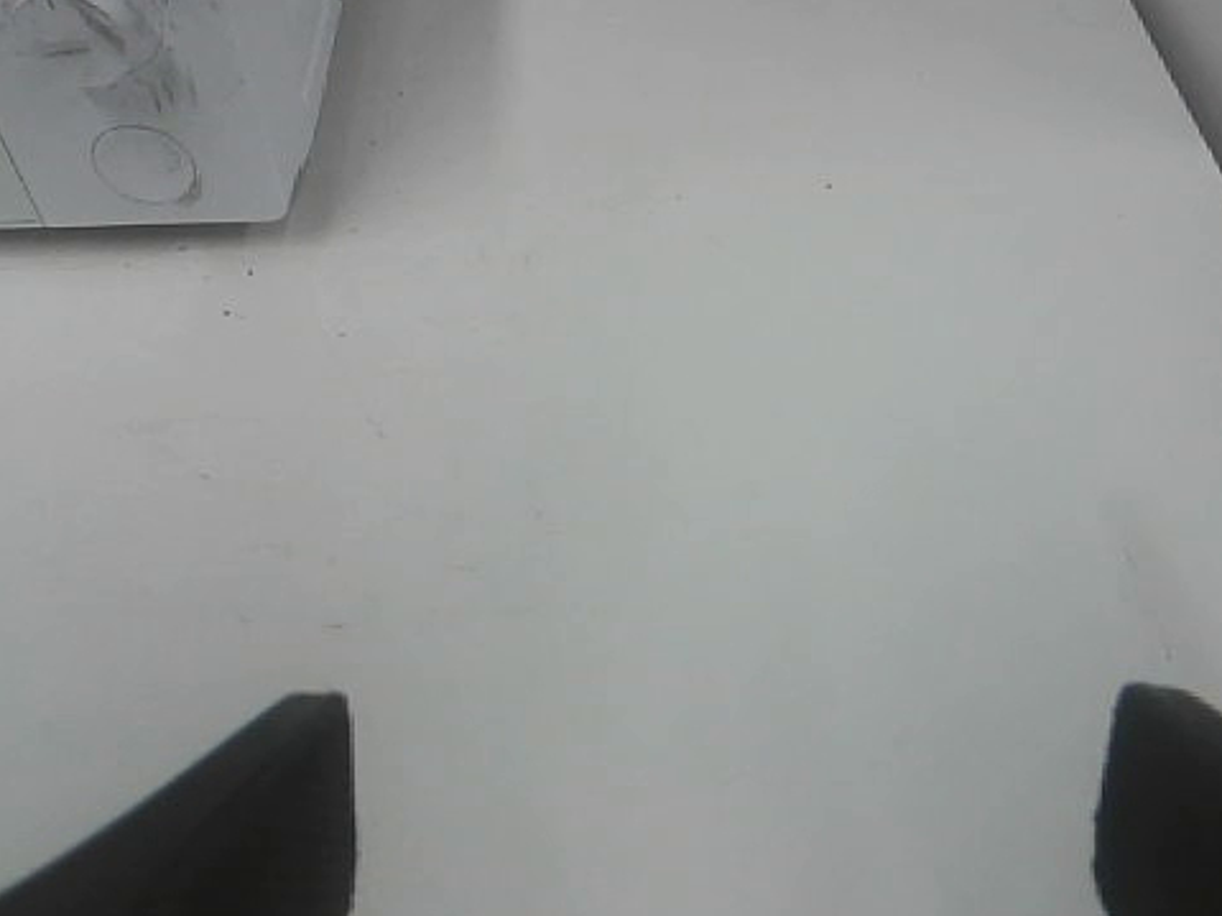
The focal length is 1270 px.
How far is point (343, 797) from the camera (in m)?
0.116
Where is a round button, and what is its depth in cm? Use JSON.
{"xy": [144, 162], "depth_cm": 48.0}
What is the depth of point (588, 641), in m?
0.406
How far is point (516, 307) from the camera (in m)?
0.504
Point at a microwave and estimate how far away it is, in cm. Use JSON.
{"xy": [126, 42], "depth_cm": 42.5}
